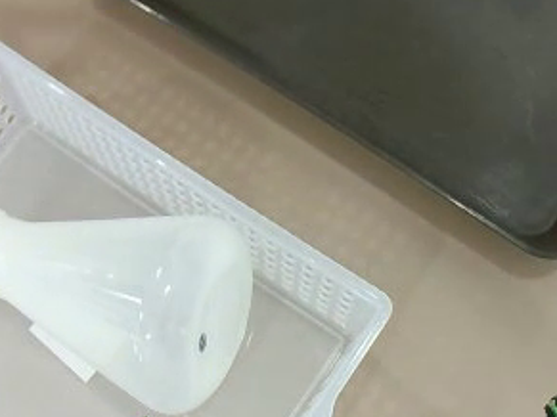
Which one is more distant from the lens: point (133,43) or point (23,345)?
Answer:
Point (133,43)
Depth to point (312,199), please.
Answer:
Around 43.1 centimetres
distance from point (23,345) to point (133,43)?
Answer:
Around 22.0 centimetres
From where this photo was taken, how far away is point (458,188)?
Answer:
Around 42.7 centimetres
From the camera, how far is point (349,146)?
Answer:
Around 44.3 centimetres
